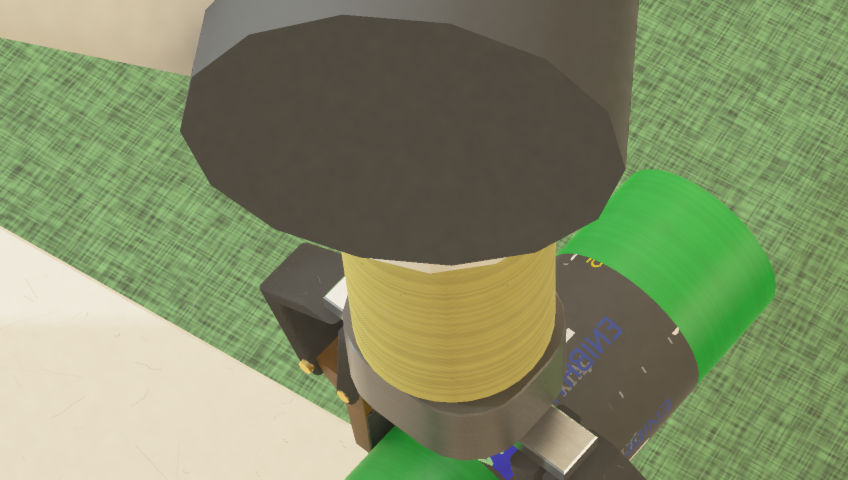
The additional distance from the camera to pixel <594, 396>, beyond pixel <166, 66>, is 218 millimetres.
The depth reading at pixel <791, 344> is 1822 millimetres.
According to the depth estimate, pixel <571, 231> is 469 millimetres from the camera.
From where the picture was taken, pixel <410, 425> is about 607 millimetres away.
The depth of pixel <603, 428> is 683 millimetres.
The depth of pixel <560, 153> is 445 millimetres.
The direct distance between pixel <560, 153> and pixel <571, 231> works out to 29 millimetres.
